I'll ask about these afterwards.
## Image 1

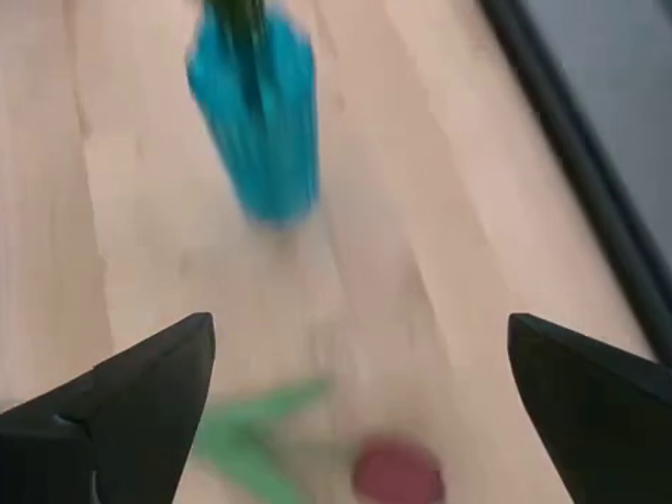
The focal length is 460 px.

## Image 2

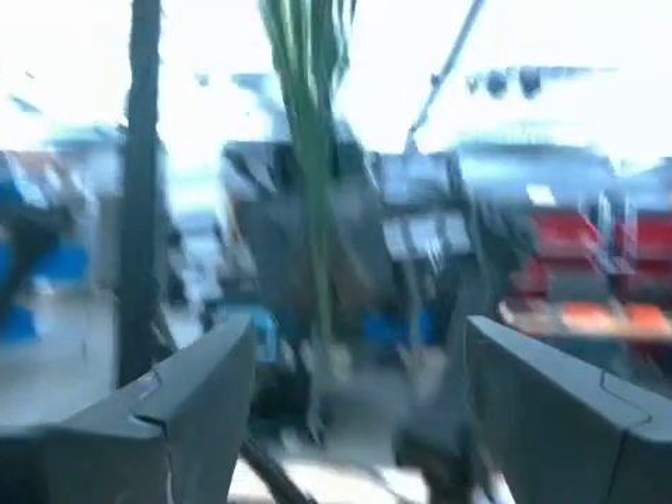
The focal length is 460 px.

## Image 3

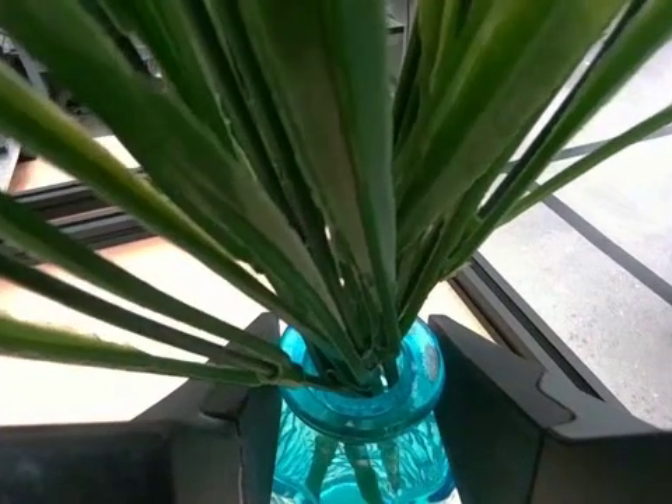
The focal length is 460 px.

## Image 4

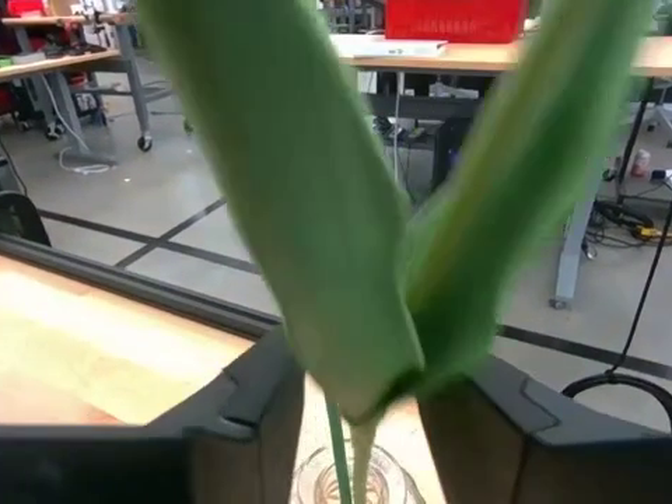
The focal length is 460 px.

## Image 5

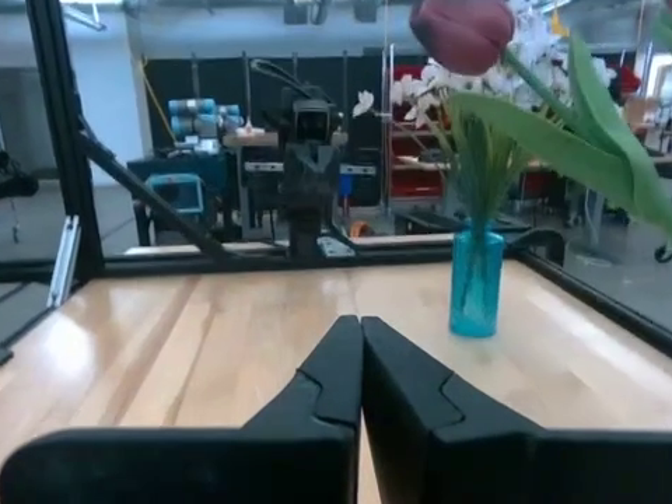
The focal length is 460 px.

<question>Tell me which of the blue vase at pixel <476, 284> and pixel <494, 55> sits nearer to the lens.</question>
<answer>Pixel <494, 55>.</answer>
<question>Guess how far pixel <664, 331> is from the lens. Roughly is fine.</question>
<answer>~19 inches.</answer>
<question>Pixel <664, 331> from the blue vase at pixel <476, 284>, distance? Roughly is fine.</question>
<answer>~8 inches.</answer>
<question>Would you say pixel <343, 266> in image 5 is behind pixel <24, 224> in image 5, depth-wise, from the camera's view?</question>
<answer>No.</answer>
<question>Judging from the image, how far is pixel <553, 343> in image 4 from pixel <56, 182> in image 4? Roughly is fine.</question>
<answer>~122 inches.</answer>
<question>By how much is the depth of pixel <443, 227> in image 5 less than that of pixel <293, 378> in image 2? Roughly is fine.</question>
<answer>16 inches.</answer>
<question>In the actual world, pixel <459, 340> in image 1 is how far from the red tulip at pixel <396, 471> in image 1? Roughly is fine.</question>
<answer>~3 inches.</answer>
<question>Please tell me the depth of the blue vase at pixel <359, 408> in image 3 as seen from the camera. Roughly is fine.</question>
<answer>~3 inches.</answer>
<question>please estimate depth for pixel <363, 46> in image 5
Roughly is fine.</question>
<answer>~176 inches.</answer>
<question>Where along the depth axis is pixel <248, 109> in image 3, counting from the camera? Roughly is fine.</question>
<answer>~2 inches.</answer>
